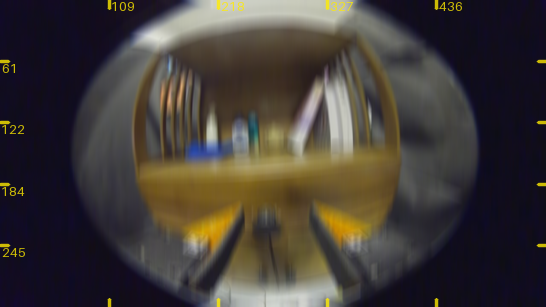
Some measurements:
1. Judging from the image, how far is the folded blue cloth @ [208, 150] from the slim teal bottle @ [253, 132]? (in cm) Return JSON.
{"result_cm": 17.9}
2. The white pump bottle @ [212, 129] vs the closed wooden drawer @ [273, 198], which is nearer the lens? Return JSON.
{"result": "closed wooden drawer"}
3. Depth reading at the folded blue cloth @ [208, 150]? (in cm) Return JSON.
{"result_cm": 40.5}
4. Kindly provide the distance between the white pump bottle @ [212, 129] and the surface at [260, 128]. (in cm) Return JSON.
{"result_cm": 18.4}
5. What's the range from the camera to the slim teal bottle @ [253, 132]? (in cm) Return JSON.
{"result_cm": 49.2}
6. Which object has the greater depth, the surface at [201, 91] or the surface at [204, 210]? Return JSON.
{"result": "surface at [201, 91]"}
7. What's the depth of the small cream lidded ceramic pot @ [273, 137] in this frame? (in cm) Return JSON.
{"result_cm": 45.5}
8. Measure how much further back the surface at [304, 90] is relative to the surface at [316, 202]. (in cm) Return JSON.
{"result_cm": 31.0}
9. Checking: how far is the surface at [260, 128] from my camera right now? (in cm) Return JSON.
{"result_cm": 51.2}
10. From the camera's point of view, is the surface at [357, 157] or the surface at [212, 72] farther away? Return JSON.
{"result": "surface at [212, 72]"}
